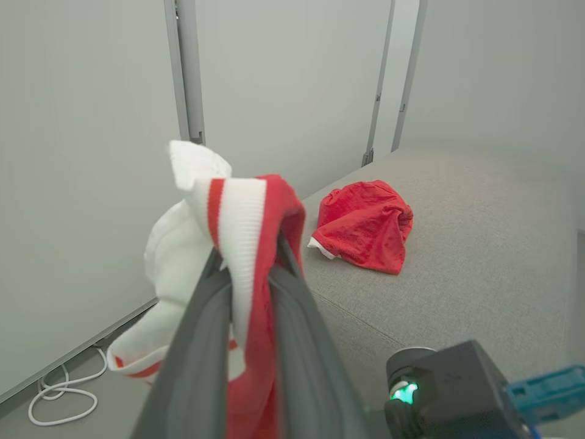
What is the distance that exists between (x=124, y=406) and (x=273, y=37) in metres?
1.00

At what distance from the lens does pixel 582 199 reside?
3.714 feet

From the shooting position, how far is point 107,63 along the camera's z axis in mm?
510

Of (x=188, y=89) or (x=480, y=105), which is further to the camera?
(x=480, y=105)

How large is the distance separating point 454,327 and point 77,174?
2.239ft

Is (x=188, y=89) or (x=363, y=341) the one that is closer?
(x=363, y=341)

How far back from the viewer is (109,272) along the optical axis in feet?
2.16

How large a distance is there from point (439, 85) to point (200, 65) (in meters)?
1.09

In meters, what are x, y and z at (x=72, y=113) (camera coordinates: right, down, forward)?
(-0.399, -0.193, 0.490)

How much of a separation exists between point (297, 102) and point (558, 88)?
89.7 centimetres

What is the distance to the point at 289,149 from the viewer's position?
1062 millimetres

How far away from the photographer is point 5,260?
0.48m

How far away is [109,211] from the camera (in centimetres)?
60.9

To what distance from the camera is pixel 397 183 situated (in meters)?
0.79

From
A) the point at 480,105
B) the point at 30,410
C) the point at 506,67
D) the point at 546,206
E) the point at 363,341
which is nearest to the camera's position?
the point at 363,341

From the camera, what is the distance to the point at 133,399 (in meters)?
0.64

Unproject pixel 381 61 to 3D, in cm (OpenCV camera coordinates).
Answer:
(40.6, -72.6, 138.3)

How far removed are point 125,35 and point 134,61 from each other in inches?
1.87

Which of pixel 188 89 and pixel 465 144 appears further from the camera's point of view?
pixel 465 144

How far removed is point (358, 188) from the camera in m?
0.60

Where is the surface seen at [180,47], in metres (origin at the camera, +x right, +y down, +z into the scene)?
(-0.250, -0.385, 0.627)

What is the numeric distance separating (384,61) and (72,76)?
1350 mm

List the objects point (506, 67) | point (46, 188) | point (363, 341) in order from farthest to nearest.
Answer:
point (506, 67) > point (46, 188) > point (363, 341)
